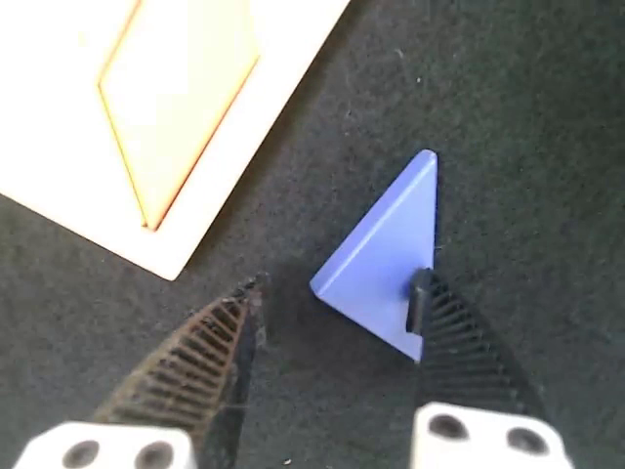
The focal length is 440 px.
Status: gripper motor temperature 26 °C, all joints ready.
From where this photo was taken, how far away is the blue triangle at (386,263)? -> 0.117m
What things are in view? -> A blue triangular piece, a white board or card with an orange-yellow shape, two ribbed gripper fingers and a dark surface.
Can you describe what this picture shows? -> A two-fingered gripper is positioned around a blue triangular piece on a dark surface, next to a white board or card with a pale orange-yellow shape on it.
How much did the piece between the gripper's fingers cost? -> I can't tell its price from the photo.
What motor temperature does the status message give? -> It gives 26 °C.
